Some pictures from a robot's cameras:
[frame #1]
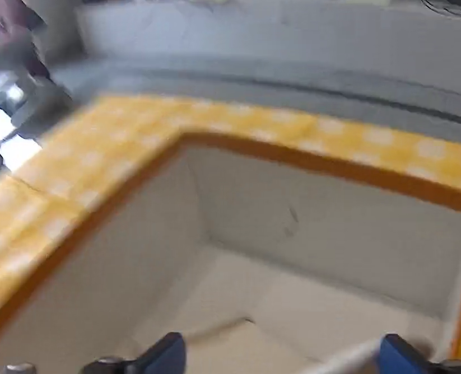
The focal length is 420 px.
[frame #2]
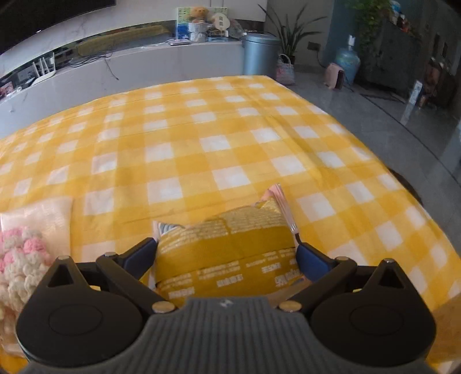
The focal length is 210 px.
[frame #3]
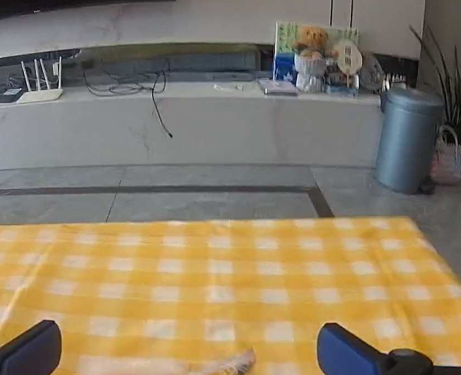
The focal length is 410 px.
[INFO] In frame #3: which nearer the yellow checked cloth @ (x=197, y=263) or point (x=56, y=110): The yellow checked cloth @ (x=197, y=263).
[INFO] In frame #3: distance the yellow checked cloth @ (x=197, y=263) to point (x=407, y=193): 51.2 inches.
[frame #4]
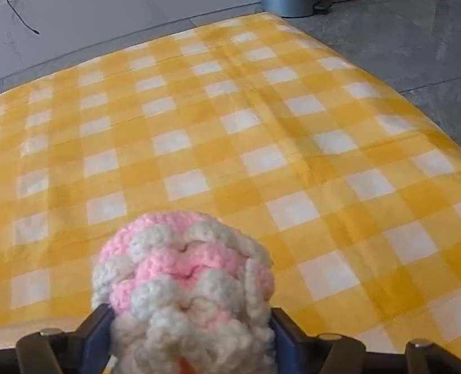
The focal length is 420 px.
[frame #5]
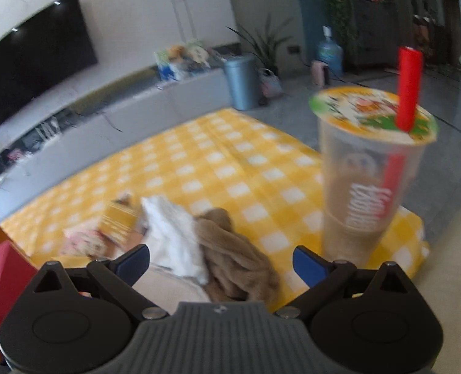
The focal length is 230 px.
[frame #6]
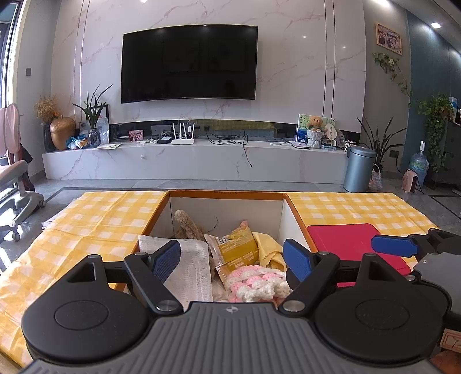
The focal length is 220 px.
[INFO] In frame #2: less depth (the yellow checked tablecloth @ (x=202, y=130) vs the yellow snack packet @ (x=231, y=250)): The yellow snack packet.
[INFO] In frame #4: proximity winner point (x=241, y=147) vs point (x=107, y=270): Point (x=107, y=270).
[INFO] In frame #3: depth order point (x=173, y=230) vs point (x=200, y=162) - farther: Point (x=200, y=162).
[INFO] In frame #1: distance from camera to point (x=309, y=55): 62.8 inches.
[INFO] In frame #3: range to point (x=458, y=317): 16.0 inches.
